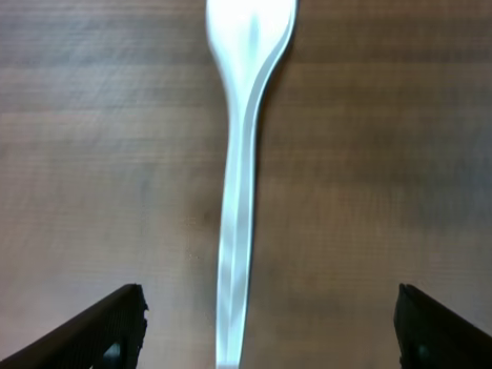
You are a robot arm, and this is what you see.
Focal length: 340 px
**Question:** Compute the x-y correction (end-effector frame, no approach) needed to point the gripper at the white fork.
A) left 0.6 cm, down 7.2 cm B) left 0.6 cm, up 7.2 cm
**Answer:** B

**Question:** How much does the wrist need to advance for the fingertips to be even with the white fork?
A) 9.2 cm B) 4.5 cm C) 6.4 cm D) 3.1 cm
**Answer:** B

